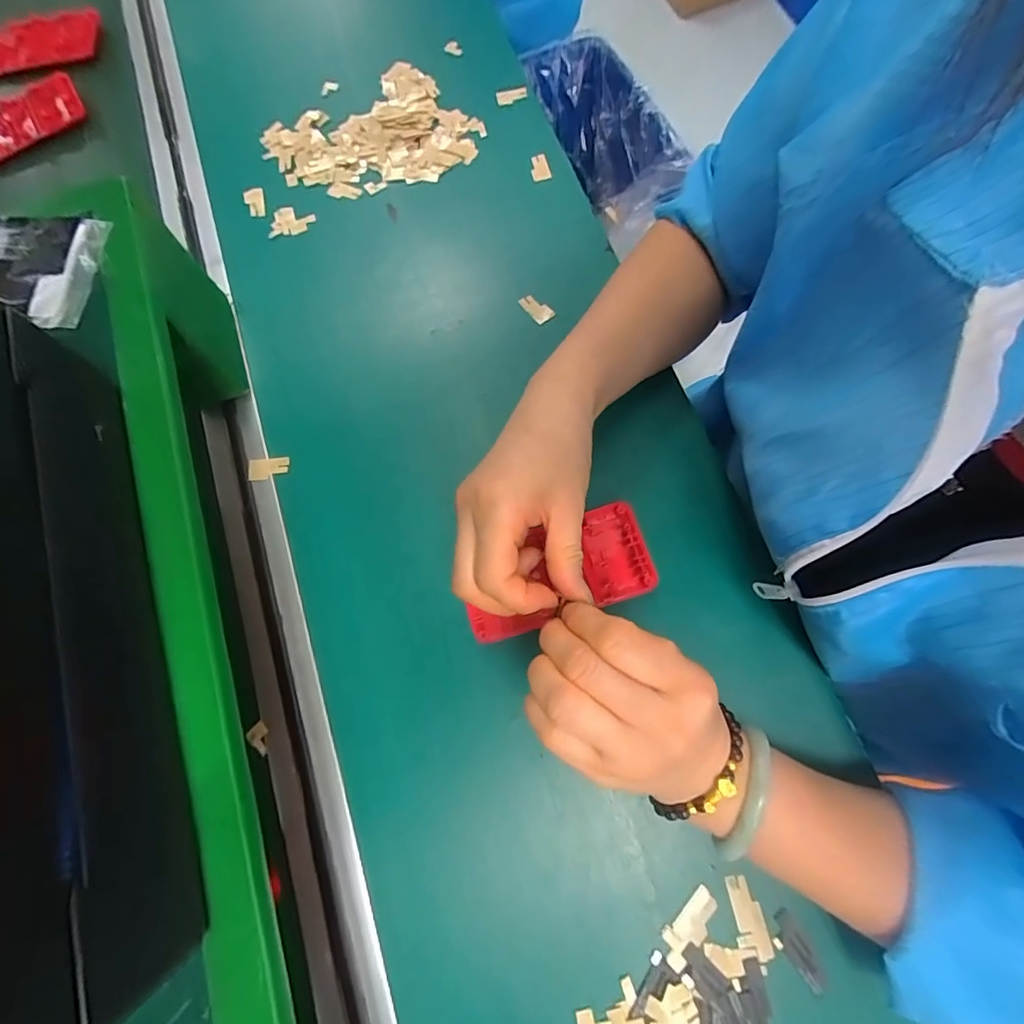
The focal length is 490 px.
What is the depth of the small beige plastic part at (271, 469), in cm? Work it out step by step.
Edge pixels: (247, 471), (290, 467)
Actual size ≈ 3.0 cm
Apparent size = √((290 - 247)² + (471 - 467)²) = 43 px
Depth = focal length · actual size / apparent size = 490 · 3.0 / 43 = 34.2 cm
